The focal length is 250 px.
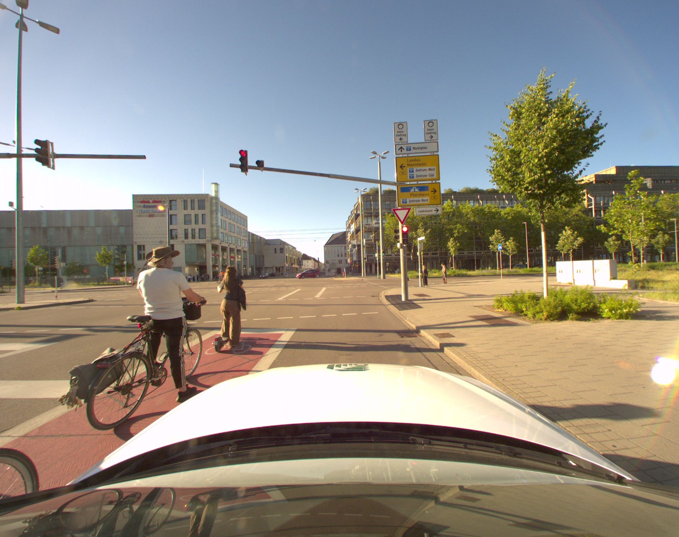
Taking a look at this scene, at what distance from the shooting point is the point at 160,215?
199 feet

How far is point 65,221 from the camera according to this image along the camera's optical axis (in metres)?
59.1

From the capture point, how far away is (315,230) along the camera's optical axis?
34322 mm

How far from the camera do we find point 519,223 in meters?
61.7

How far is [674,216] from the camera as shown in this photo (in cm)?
5993

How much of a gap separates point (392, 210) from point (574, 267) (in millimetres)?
12533

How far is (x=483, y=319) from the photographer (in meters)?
6.56

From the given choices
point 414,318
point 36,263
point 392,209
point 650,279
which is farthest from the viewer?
point 36,263

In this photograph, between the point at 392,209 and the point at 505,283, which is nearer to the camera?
the point at 392,209

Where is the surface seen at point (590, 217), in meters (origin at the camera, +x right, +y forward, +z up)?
(58.49, 60.46, 11.61)

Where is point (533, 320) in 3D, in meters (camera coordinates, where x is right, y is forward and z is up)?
(4.67, 6.26, -1.29)

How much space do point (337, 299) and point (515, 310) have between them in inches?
290

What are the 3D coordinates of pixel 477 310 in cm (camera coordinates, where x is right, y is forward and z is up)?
(409, 779, -132)

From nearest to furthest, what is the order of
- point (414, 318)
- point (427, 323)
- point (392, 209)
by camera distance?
1. point (427, 323)
2. point (414, 318)
3. point (392, 209)

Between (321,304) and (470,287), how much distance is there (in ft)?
34.2

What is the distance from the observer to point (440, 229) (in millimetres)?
56391

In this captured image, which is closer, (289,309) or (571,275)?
(289,309)

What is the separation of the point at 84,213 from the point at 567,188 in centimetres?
8593

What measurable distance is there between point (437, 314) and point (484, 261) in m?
81.4

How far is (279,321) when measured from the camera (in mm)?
7351

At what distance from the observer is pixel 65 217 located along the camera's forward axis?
194 ft

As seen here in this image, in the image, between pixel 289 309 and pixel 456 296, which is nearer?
pixel 289 309

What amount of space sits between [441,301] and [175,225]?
2704 inches
